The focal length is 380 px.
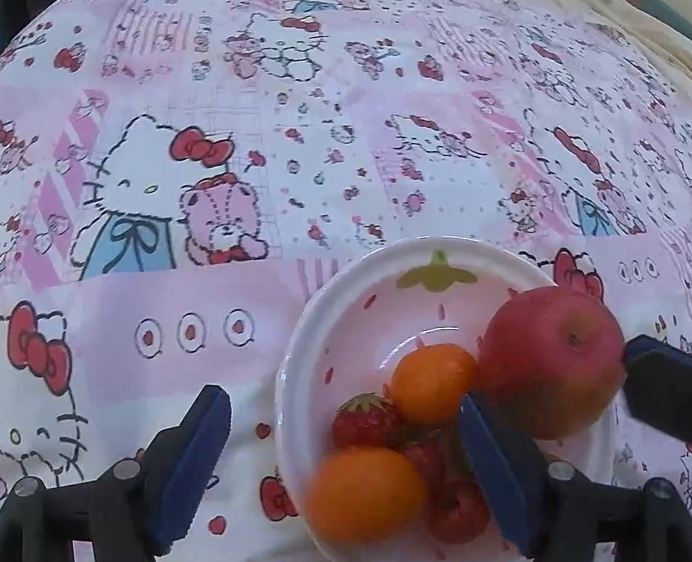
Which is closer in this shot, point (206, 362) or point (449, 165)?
point (206, 362)

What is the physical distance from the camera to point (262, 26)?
0.308m

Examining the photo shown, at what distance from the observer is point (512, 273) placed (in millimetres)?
217

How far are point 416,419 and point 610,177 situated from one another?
12.04 inches

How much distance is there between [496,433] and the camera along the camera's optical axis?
0.291 ft

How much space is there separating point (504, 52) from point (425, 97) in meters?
0.177

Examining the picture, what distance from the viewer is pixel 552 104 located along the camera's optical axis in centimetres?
32.7

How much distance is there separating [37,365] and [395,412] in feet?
0.557

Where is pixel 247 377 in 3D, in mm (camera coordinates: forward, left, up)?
(166, 45, -44)

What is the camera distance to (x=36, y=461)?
122mm

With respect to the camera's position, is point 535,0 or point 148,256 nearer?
point 148,256

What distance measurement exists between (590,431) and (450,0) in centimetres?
56.8

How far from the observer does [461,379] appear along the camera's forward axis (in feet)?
0.525

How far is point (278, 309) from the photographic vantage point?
0.181 meters

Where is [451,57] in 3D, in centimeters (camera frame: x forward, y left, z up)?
(33.3, -10.8, 23.1)

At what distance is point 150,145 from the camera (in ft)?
0.703

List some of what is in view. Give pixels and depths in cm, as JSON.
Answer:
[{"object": "bed cover", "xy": [218, 84], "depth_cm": 25.2}, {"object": "smaller orange", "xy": [433, 384], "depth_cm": 15.6}, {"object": "plate", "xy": [335, 305], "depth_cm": 18.3}]

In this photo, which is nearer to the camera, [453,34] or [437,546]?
[437,546]
